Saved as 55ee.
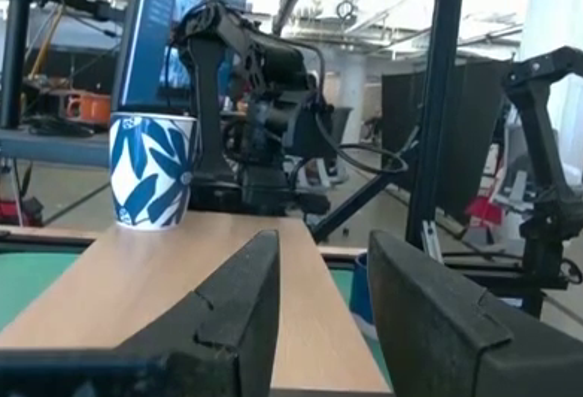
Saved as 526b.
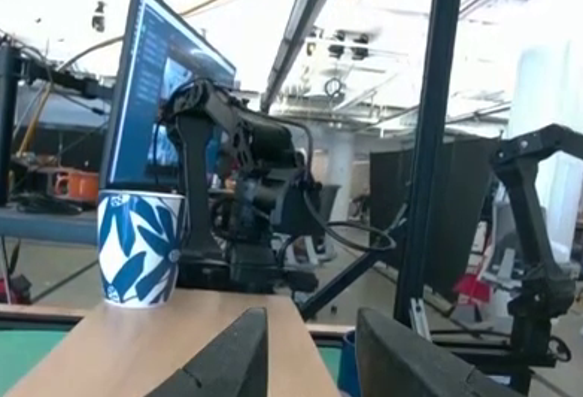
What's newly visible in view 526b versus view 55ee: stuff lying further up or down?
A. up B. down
A.
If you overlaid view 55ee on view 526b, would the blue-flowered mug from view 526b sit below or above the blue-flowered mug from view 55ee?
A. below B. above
A.
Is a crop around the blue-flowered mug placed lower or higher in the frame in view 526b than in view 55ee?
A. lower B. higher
A.
